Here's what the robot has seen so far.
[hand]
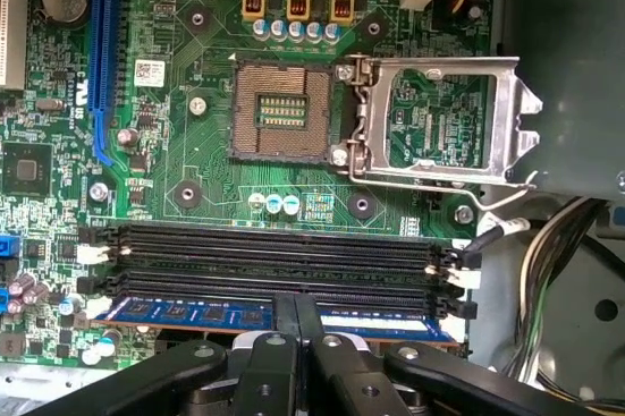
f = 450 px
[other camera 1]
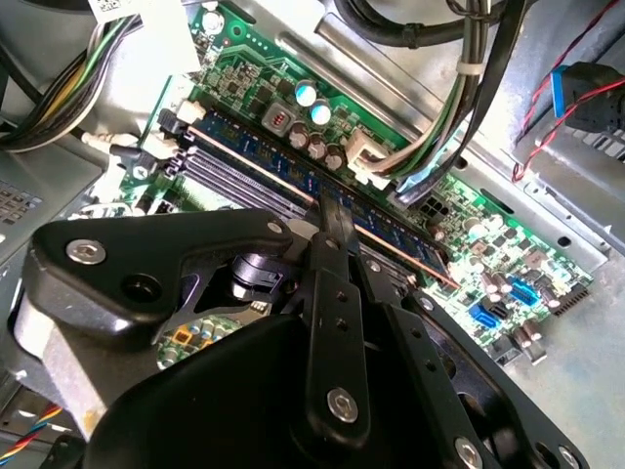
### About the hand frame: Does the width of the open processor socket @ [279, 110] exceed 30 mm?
yep

